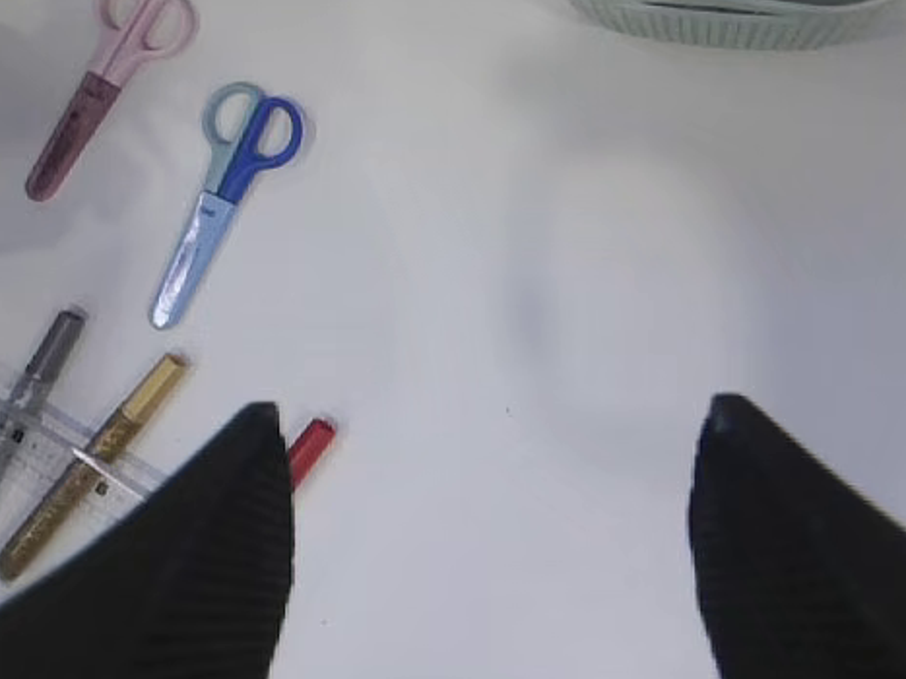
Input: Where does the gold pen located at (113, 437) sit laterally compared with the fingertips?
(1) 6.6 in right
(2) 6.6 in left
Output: (2)
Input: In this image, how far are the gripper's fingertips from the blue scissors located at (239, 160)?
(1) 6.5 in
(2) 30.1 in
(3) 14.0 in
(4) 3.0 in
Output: (3)
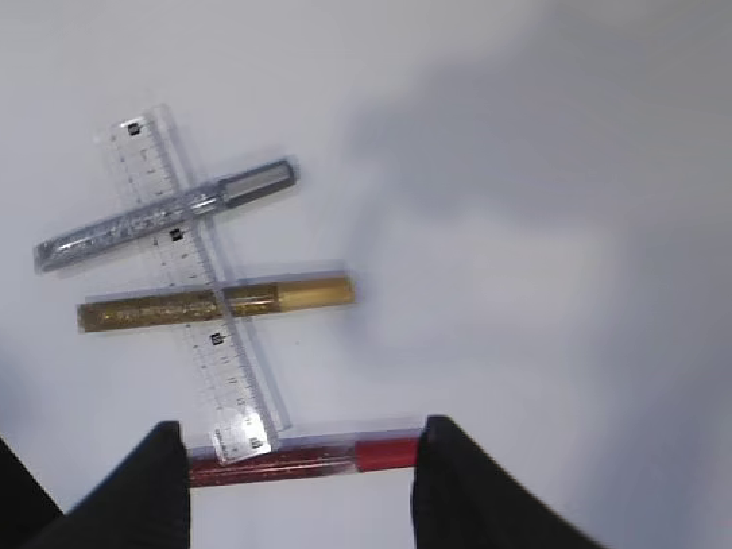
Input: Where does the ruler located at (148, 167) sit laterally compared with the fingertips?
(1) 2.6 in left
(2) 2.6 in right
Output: (1)
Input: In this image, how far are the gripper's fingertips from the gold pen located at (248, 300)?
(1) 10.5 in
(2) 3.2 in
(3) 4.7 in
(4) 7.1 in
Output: (4)
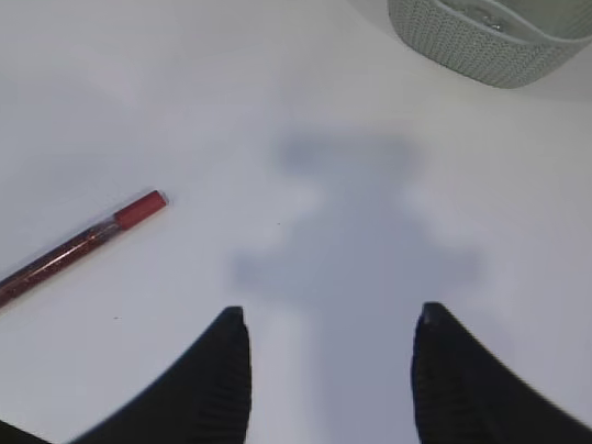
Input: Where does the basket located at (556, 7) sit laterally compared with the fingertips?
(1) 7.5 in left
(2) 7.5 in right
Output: (2)
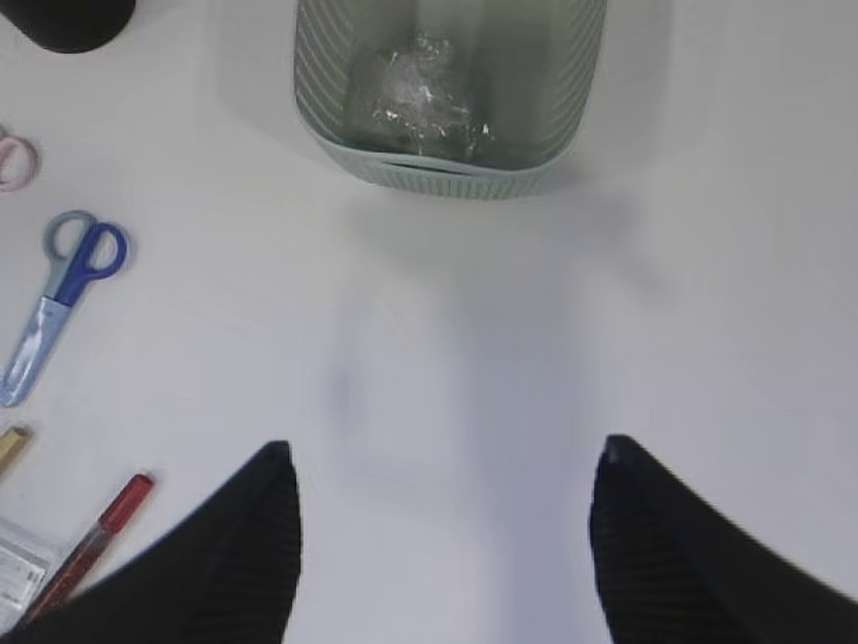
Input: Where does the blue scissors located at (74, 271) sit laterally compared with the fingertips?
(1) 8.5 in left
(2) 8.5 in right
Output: (1)
